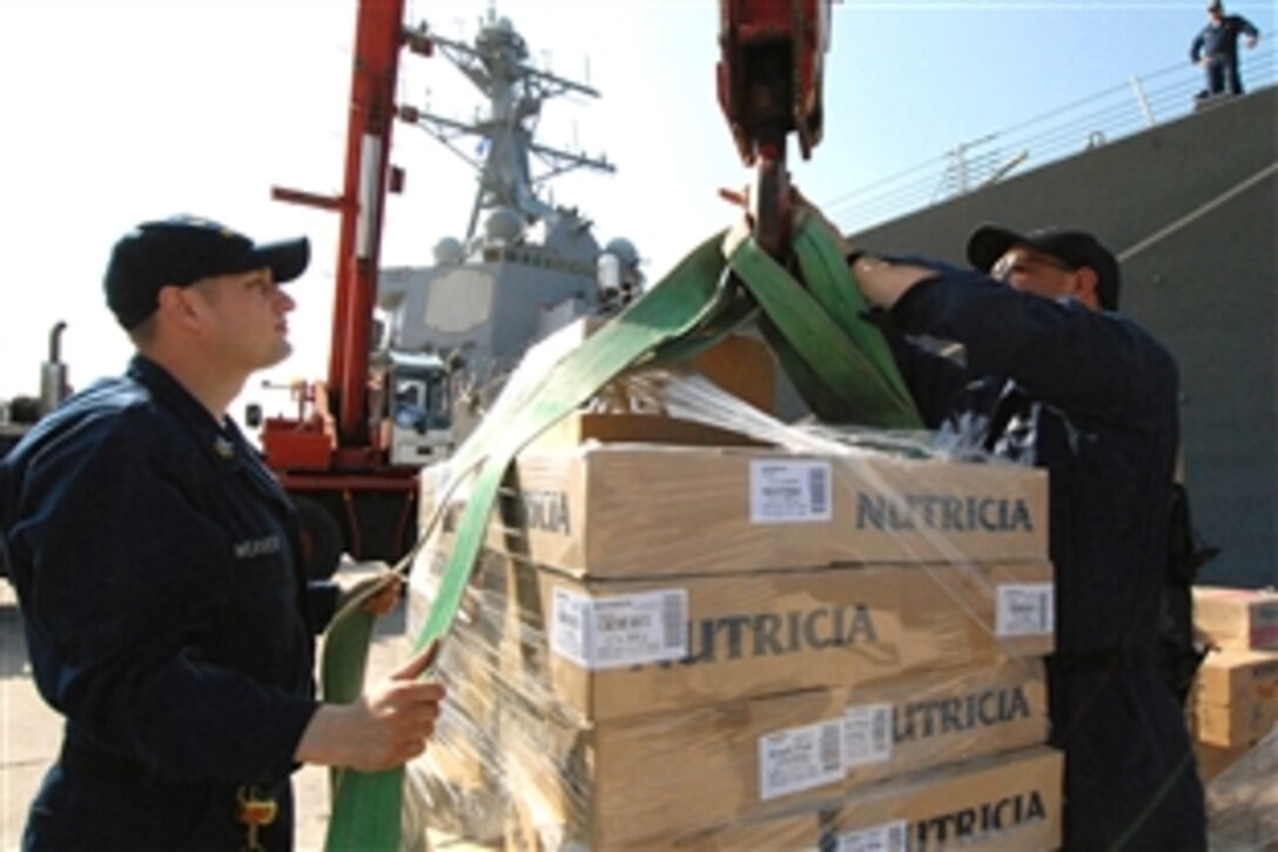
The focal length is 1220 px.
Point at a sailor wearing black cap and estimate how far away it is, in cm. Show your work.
Pixel: (1097, 498)
Edges: (995, 227), (1168, 846)
Apparent span = sqrt((1168 - 995)^2 + (846 - 227)^2) = 643 px
Physical span ≈ 95.2 cm
Depth = focal length * physical span / apparent span = 1220 * 95.2 / 643 = 180.6 cm
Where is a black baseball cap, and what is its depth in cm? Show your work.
Pixel: (188, 262)
Edges: (106, 275), (308, 242)
Apparent span = sqrt((308 - 106)^2 + (275 - 242)^2) = 205 px
Physical span ≈ 27.9 cm
Depth = focal length * physical span / apparent span = 1220 * 27.9 / 205 = 166.0 cm
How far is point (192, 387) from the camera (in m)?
1.70
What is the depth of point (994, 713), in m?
1.68
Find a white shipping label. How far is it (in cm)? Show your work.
Pixel: (620, 629)
Edges: (551, 631), (686, 625)
Apparent span = sqrt((686 - 551)^2 + (631 - 625)^2) = 135 px
Physical span ≈ 15.6 cm
Depth = focal length * physical span / apparent span = 1220 * 15.6 / 135 = 141.0 cm
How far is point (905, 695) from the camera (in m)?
1.59
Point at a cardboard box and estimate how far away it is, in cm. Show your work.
Pixel: (759, 510)
Edges: (422, 501), (1046, 510)
Apparent span = sqrt((1046 - 422)^2 + (510 - 501)^2) = 624 px
Physical span ≈ 76.6 cm
Depth = focal length * physical span / apparent span = 1220 * 76.6 / 624 = 149.8 cm
